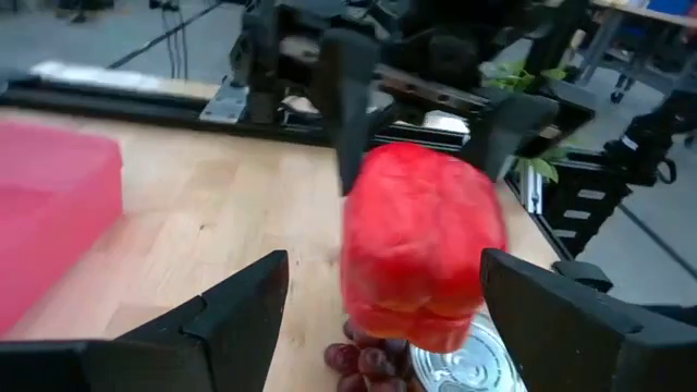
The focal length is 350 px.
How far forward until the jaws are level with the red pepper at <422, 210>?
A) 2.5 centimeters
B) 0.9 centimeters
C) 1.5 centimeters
A) 2.5 centimeters
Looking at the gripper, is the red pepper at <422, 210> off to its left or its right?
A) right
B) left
A) right
